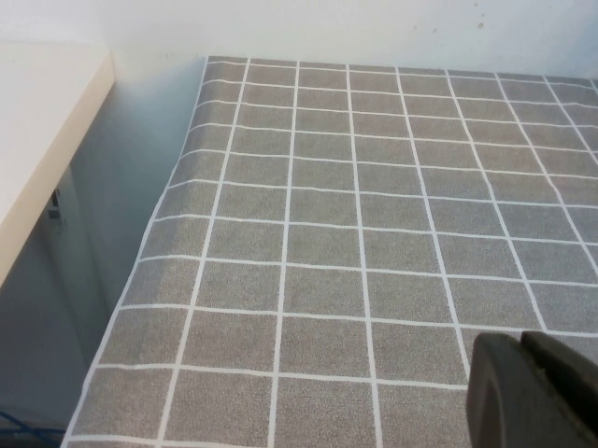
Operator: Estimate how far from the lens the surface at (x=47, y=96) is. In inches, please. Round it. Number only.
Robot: 20
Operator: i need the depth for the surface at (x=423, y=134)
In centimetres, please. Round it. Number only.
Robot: 49
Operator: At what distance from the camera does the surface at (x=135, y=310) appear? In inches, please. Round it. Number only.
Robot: 12
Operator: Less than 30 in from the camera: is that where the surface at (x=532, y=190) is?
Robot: yep
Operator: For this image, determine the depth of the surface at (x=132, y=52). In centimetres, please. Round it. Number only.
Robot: 58
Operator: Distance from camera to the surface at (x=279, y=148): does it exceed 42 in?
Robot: nope
